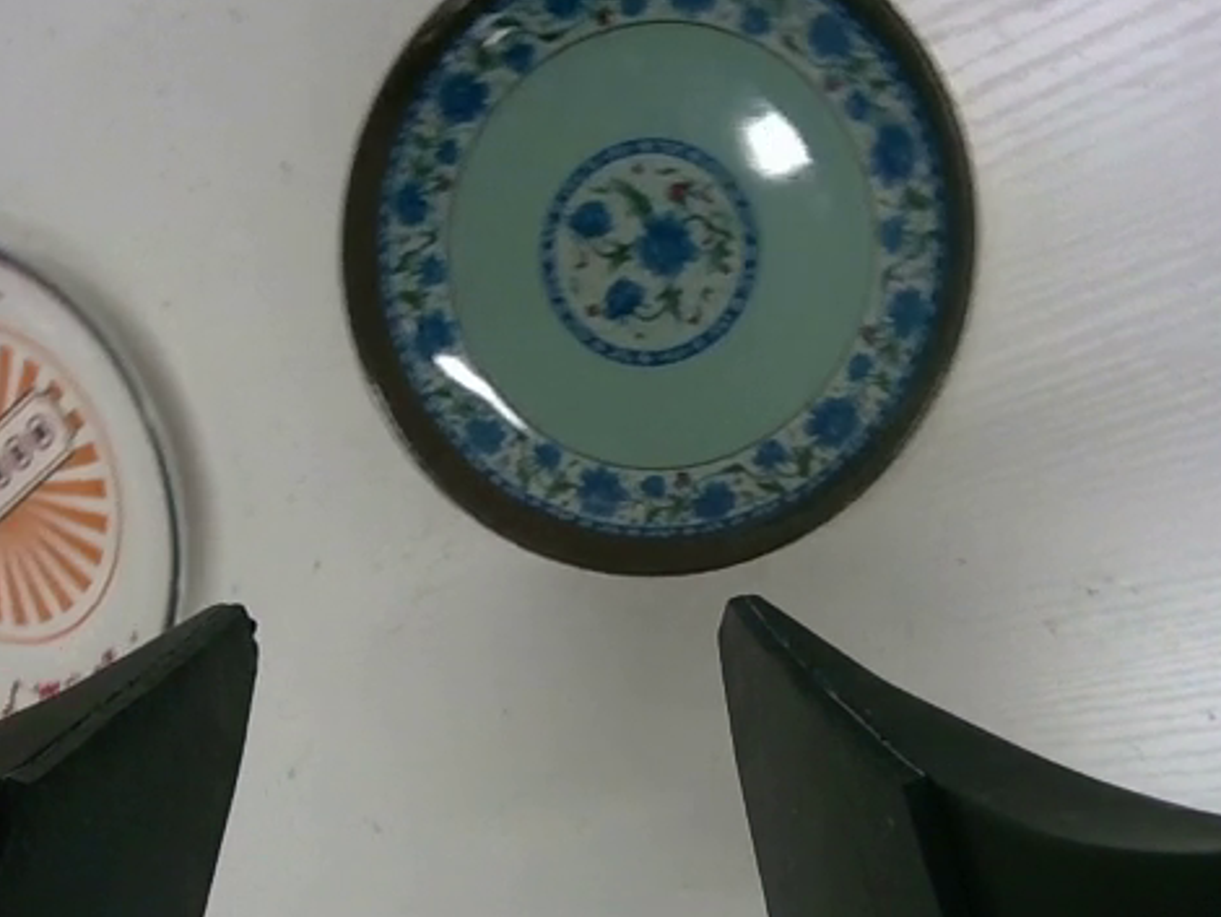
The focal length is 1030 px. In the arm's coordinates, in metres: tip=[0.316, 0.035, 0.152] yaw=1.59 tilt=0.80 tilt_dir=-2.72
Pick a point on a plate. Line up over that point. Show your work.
Plate: at (658, 206)
Spot straight below the gripper: (676, 497)
Error right in the image ≈ -0.005 m
Error up in the image ≈ 0.070 m
Image right, in the arm's axes = (cos(yaw), sin(yaw)) = (cos(1.59), sin(1.59)) = (-0.019, 1.000)
Image up, in the arm's axes = (-sin(yaw), cos(yaw)) = (-1.000, -0.019)
Move = error right × image right + error up × image up = -0.005 × (-0.019, 1.000) + 0.070 × (-1.000, -0.019) = (-0.070, -0.006) m
Target = tip + move = (0.316, 0.035) + (-0.070, -0.006) = (0.246, 0.029) m
Length of the move = √((-0.070)² + (-0.006)²) = 0.070 m
Lined up to begin with (within 0.02 m)? 0.070 ≥ 0.02, so no
